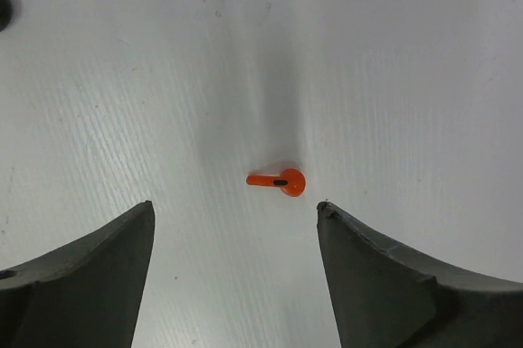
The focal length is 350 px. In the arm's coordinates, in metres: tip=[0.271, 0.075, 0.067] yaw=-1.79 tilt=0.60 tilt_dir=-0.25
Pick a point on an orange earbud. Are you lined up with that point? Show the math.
Orange earbud: pixel (278, 182)
Where the gripper would land if lowered vertically: (233, 170)
Offset right in the image ≈ 0.025 m
Offset up in the image ≈ -0.005 m
Image right, in the arm's axes = (cos(yaw), sin(yaw)) = (cos(-1.79), sin(-1.79)) = (-0.217, -0.976)
Image up, in the arm's axes = (-sin(yaw), cos(yaw)) = (0.976, -0.217)
Move = offset right · image right + offset up · image up = 0.025 · (-0.217, -0.976) + (-0.005) · (0.976, -0.217) = (-0.010, -0.023) m
Goal = tip + move = (0.271, 0.075) + (-0.010, -0.023) = (0.261, 0.052) m
Distance to move = √((-0.010)² + (-0.023)²) = 0.025 m
Lined up (within 0.02 m)? 0.025 ≥ 0.02, so no
